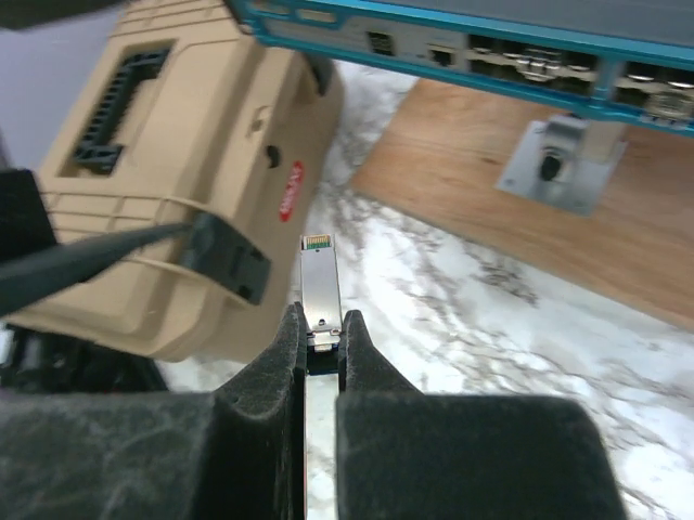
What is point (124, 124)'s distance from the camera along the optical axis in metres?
0.435

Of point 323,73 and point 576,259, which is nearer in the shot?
point 576,259

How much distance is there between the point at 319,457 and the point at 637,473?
288 mm

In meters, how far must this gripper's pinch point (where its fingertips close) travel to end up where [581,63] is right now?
0.148

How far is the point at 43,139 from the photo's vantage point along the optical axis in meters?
0.596

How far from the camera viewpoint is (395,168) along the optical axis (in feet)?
1.751

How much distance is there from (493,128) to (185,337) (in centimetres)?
41.4

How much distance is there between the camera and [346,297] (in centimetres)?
50.3

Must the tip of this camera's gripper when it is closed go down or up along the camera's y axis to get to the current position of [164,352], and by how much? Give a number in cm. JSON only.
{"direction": "down", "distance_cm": 5.1}

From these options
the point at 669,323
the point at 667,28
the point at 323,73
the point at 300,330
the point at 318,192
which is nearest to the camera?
the point at 300,330

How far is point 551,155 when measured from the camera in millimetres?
420

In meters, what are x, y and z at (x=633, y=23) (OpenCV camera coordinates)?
(0.106, -0.090, 0.158)

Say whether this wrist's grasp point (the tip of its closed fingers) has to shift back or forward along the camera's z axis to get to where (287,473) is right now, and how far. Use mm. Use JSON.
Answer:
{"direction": "back", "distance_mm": 77}

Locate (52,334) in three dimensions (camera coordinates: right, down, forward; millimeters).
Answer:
(-325, 78, 459)

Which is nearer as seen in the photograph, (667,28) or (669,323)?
(667,28)

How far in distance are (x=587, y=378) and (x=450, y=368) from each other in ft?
0.410

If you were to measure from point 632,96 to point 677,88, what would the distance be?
0.056ft

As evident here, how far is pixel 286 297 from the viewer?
520 mm

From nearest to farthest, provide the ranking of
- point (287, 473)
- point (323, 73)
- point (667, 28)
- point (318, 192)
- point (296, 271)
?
point (287, 473), point (667, 28), point (323, 73), point (296, 271), point (318, 192)

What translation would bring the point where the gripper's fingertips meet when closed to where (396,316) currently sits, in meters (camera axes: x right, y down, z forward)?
(0.057, 0.040, 0.324)

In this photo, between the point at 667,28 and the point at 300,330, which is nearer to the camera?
the point at 300,330

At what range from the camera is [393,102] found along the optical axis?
59.3 centimetres

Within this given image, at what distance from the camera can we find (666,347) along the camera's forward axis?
379 mm

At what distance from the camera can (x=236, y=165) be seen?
0.380 metres

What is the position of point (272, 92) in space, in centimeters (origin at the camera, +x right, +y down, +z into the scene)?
(-7.5, -16.4, 40.6)

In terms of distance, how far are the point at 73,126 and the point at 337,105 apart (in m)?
0.322

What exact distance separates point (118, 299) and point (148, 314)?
0.025 metres
